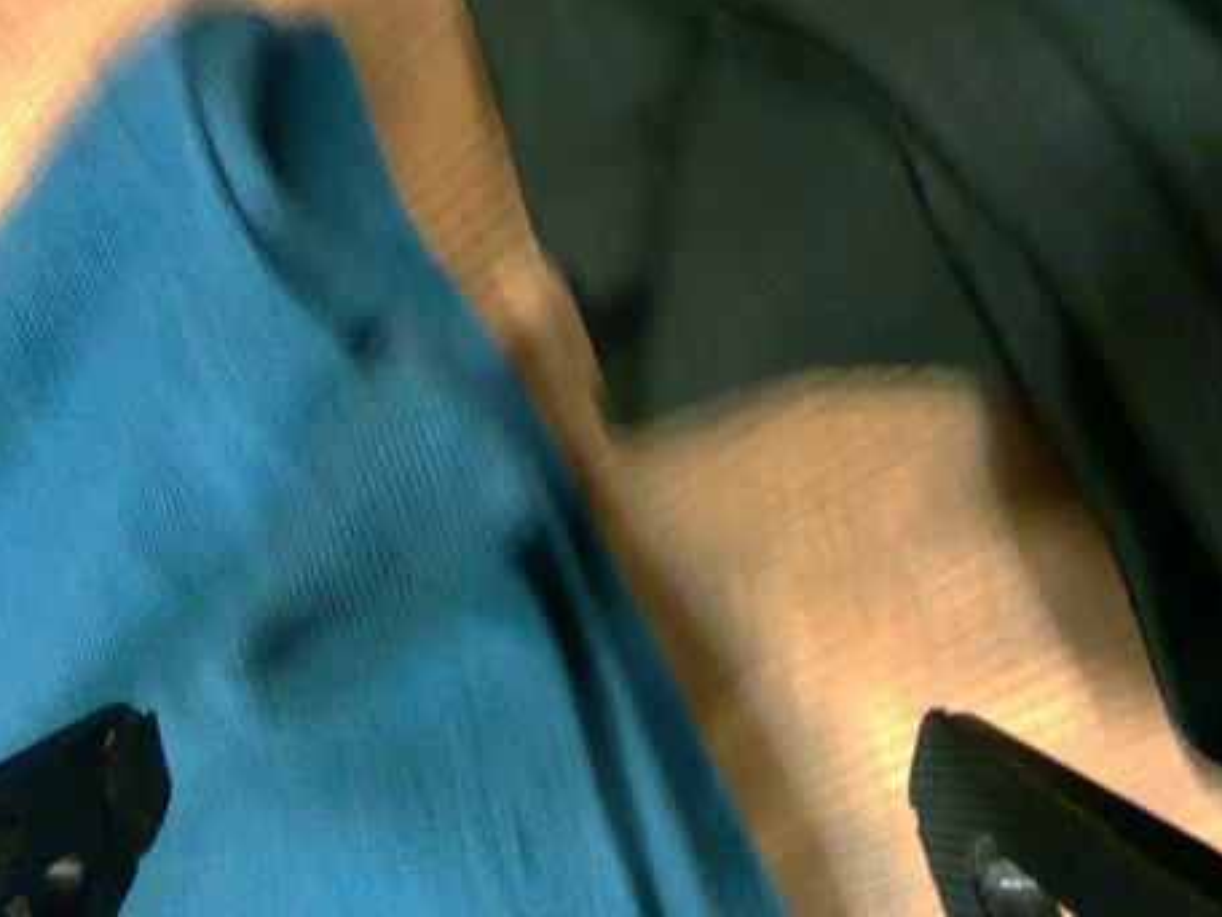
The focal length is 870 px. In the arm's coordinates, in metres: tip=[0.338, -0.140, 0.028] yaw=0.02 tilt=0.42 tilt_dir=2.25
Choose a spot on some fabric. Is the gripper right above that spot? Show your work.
Fabric: pixel (925, 156)
Spot straight below the gripper: (604, 641)
Offset right in the image ≈ 0.040 m
Offset up in the image ≈ 0.066 m
Image right, in the arm's axes = (cos(yaw), sin(yaw)) = (cos(0.02), sin(0.02)) = (1.000, 0.020)
Image up, in the arm's axes = (-sin(yaw), cos(yaw)) = (-0.020, 1.000)
Move = offset right × image right + offset up × image up = 0.040 × (1.000, 0.020) + 0.066 × (-0.020, 1.000) = (0.039, 0.067) m
New position = tip + move = (0.338, -0.140) + (0.039, 0.067) = (0.377, -0.073) m
Length of the move = √(0.039² + 0.067²) = 0.078 m
Lined up (within 0.02 m)? 0.078 ≥ 0.02, so no
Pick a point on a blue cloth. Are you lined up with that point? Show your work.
Blue cloth: pixel (162, 478)
Spot straight below the gripper: (604, 641)
Offset right in the image ≈ -0.079 m
Offset up in the image ≈ 0.021 m
Image right, in the arm's axes = (cos(yaw), sin(yaw)) = (cos(0.02), sin(0.02)) = (1.000, 0.020)
Image up, in the arm's axes = (-sin(yaw), cos(yaw)) = (-0.020, 1.000)
Move = offset right × image right + offset up × image up = -0.079 × (1.000, 0.020) + 0.021 × (-0.020, 1.000) = (-0.079, 0.019) m
New position = tip + move = (0.338, -0.140) + (-0.079, 0.019) = (0.259, -0.121) m
Length of the move = √((-0.079)² + 0.019²) = 0.081 m
Lined up (within 0.02 m)? 0.081 ≥ 0.02, so no
